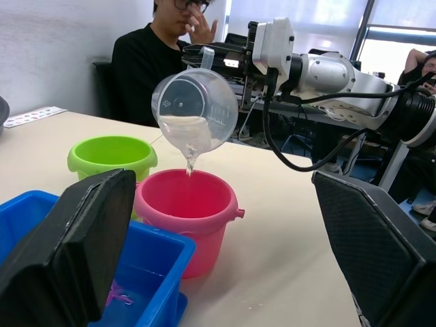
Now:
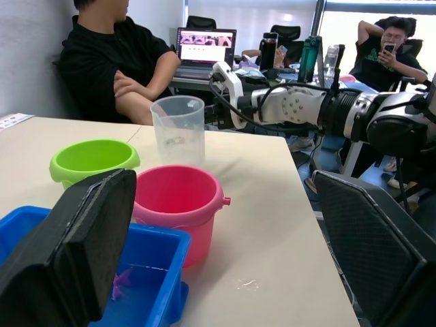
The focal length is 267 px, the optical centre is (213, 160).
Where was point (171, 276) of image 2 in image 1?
[167, 284]
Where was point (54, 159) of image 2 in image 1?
[73, 149]
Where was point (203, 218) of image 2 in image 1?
[212, 227]
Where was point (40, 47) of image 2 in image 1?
[83, 47]
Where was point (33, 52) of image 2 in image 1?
[76, 52]
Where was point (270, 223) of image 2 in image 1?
[285, 245]
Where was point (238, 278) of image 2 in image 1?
[242, 299]
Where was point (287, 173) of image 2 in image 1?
[309, 194]
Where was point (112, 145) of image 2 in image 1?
[133, 143]
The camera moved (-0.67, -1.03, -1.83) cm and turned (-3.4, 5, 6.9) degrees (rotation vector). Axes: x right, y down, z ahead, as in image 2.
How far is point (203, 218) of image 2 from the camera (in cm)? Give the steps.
In image 1: (212, 227)
Lens distortion: small
Without the rotation = (212, 227) rotated by (3.4, -5, -6.9) degrees = (196, 212)
Parallax in x = 196 - 203 = -7 px, too small to triangulate
Depth: about 29.8 cm
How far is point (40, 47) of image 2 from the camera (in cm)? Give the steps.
In image 1: (83, 47)
Lens distortion: small
Without the rotation = (83, 47) rotated by (3.4, -5, -6.9) degrees = (34, 41)
Parallax in x = 34 - 40 = -6 px, too small to triangulate
Depth: about 87.1 cm
